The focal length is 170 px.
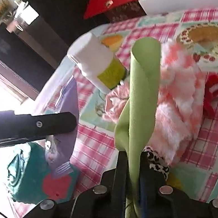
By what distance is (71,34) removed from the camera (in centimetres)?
68.9

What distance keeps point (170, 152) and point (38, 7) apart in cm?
71.5

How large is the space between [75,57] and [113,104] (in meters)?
0.087

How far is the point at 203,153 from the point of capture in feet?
0.485

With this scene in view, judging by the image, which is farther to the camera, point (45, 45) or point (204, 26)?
point (45, 45)

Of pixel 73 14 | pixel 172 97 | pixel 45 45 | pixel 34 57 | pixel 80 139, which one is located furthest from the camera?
pixel 45 45

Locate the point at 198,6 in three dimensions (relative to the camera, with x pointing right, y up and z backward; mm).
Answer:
(199, 242, -305)

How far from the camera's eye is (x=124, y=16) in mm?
645

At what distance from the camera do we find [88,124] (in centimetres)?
28.7

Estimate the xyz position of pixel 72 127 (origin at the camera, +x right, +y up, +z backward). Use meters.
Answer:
(-0.034, -0.017, -0.159)

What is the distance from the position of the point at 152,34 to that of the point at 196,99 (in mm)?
222

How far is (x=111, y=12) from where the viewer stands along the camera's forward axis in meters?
0.664

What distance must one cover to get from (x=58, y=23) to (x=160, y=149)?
0.683m

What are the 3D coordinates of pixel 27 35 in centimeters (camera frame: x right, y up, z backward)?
(-47.1, 40.7, -83.0)

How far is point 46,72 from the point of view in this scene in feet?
2.489

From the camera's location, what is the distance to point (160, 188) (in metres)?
0.076

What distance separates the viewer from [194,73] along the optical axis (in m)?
0.149

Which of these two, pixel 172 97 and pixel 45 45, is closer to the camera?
pixel 172 97

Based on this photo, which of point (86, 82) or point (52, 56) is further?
point (52, 56)

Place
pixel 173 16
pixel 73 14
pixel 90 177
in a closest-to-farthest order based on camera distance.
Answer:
pixel 90 177
pixel 173 16
pixel 73 14

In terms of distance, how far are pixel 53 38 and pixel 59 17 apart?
118 mm

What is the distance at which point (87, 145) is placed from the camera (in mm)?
259

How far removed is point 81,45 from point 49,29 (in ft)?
1.779
